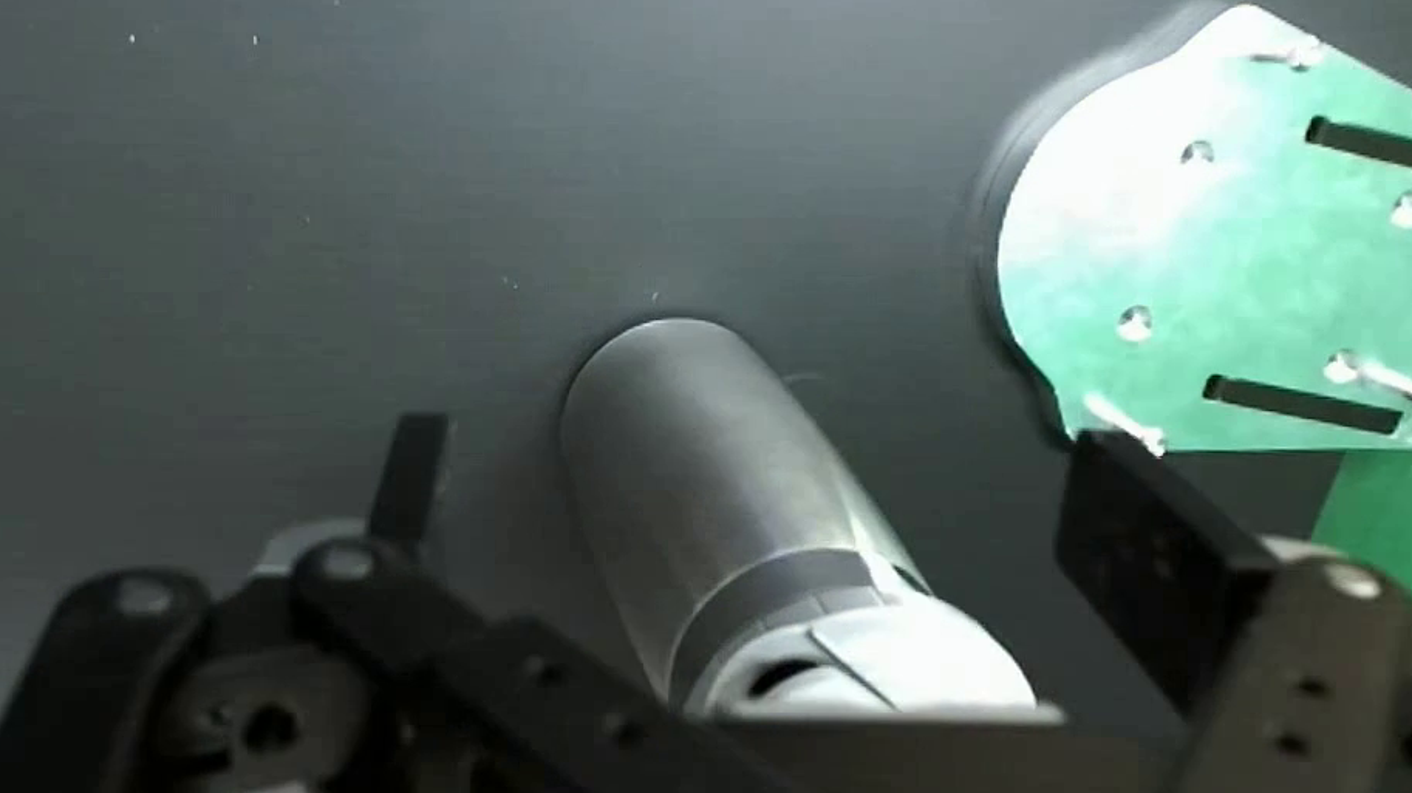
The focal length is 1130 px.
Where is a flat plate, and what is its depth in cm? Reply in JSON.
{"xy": [1256, 268], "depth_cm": 47.8}
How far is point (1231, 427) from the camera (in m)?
0.499
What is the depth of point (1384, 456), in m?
0.577
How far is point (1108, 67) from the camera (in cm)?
46.4
